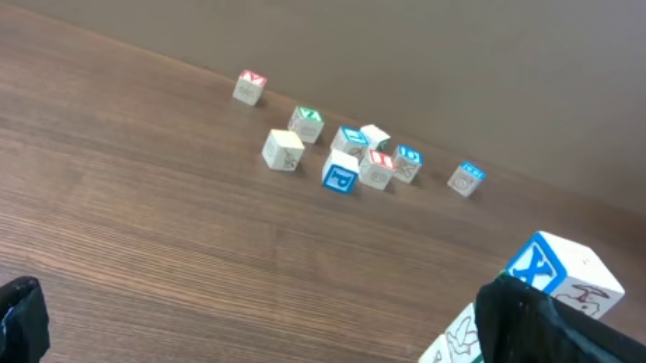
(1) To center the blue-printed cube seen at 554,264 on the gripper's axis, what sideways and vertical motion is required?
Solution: Right by 0.131 m / down by 0.072 m
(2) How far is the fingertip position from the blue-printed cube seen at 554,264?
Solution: Roughly 0.176 m
